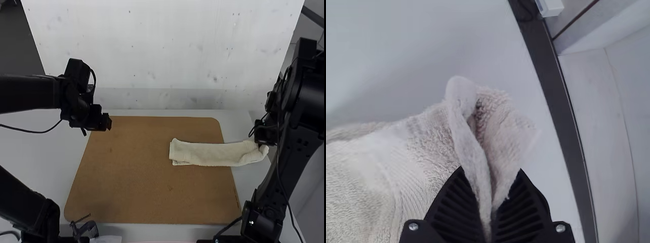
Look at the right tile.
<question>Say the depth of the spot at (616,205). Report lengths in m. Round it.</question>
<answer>About 0.55 meters</answer>
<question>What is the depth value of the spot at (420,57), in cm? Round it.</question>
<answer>About 16 centimeters</answer>
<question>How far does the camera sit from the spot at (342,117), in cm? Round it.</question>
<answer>About 16 centimeters</answer>
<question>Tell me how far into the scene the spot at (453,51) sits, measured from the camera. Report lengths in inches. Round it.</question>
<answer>About 7 inches</answer>
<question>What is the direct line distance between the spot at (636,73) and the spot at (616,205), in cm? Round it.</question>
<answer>About 29 centimeters</answer>
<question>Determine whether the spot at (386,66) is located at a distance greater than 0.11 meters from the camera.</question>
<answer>Yes</answer>
